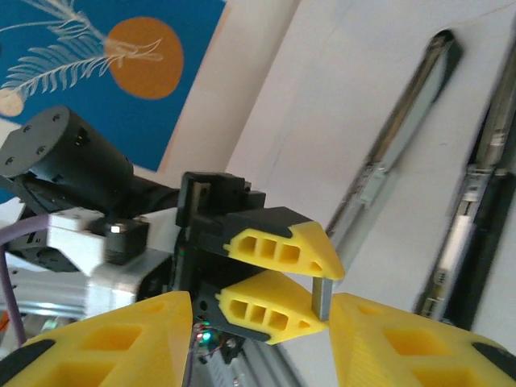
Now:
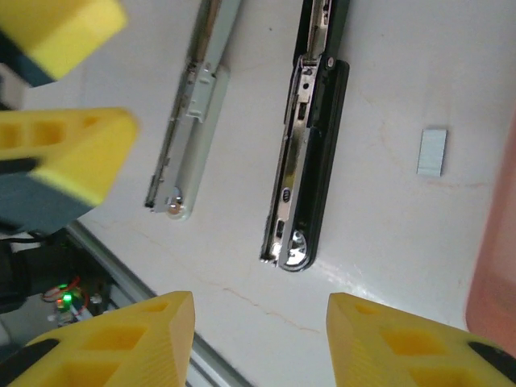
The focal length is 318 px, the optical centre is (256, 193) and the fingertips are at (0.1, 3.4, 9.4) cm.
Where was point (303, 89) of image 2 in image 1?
[471, 190]
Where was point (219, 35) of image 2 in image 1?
[397, 145]
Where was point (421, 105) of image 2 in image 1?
out of view
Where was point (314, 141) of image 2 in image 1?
[477, 236]
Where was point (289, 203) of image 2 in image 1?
[444, 285]
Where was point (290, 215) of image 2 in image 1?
[444, 296]
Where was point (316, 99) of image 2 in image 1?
[484, 200]
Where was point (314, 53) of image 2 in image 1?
[484, 164]
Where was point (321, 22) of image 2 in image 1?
[492, 141]
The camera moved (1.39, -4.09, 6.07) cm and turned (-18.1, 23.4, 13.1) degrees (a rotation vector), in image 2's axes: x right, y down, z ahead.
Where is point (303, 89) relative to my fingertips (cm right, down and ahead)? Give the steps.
Match in image 1: (471, 190)
Lens distortion: small
Corrected for the turn = (471, 190) rotated by (18.1, -23.4, -13.1) degrees = (308, 63)
Parallax in y = 63 − 89 = -26 px
Pixels from centre = 63 − 193 = -130 px
Depth = (focal length × move down − pixels from centre × move ahead) ÷ parallax = (318 × (-4.09) − (-130) × 6.07) ÷ (-26) = (-1300.62 − (-789.1)) ÷ (-26) = -511.52 ÷ (-26) = 19.7 cm
Right of the camera = (x − centre x) × depth ÷ focal length = (303 − 256) × 19.7 ÷ 318 = 2.9 cm
Down from the camera = (y − centre y) × depth ÷ focal length = (89 − 193) × 19.7 ÷ 318 = -6.4 cm
Offset = (right, down, depth) − fingertips = (2.9, -6.4, 19.7) − (0.1, 3.4, 9.4) = (2.8, -9.8, 10.3) cm
Is that point where the fingertips would close? no
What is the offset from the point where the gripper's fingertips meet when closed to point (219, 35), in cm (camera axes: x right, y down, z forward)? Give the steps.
Match in image 1: (397, 145)
Lens distortion: small
Corrected for the turn = (397, 145) rotated by (18.1, -23.4, -13.1) degrees = (240, 24)
Parallax in x = 240 − 219 = 21 px
Pixels from centre = 240 − 256 = -16 px
Depth = (focal length × move right − pixels from centre × move ahead) ÷ parallax = (318 × 1.39 − (-16) × 6.07) ÷ 21 = (442.02 − (-97.12)) ÷ 21 = 539.14 ÷ 21 = 25.7 cm
Right of the camera = (x − centre x) × depth ÷ focal length = (219 − 256) × 25.7 ÷ 318 = -3.0 cm
Down from the camera = (y − centre y) × depth ÷ focal length = (35 − 193) × 25.7 ÷ 318 = -12.8 cm
Offset = (right, down, depth) − fingertips = (-3.0, -12.8, 25.7) − (0.1, 3.4, 9.4) = (-3.1, -16.2, 16.3) cm
Is that point where the fingertips would close? no
